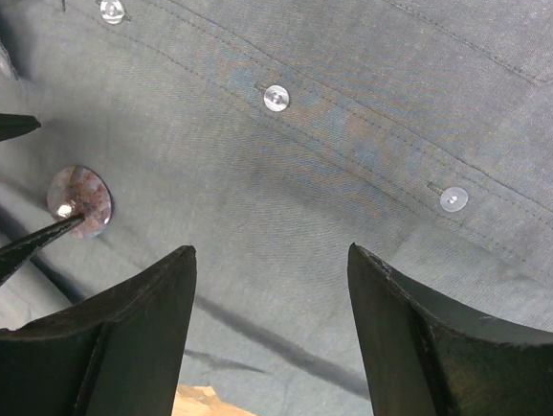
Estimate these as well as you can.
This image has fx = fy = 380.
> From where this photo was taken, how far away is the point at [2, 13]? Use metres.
0.192
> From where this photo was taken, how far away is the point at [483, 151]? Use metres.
0.155
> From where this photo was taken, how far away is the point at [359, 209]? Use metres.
0.180
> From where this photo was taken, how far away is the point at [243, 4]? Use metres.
0.158
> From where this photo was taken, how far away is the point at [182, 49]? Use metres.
0.173
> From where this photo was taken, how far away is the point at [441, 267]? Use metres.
0.180
